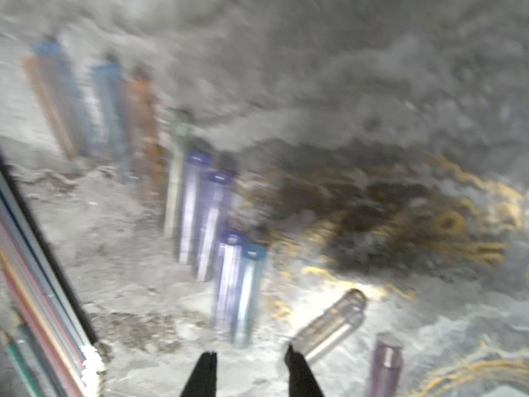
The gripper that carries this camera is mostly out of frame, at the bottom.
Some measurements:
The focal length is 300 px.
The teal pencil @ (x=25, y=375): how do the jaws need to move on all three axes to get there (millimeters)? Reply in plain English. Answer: Go 240 mm left, 199 mm down and 136 mm forward.
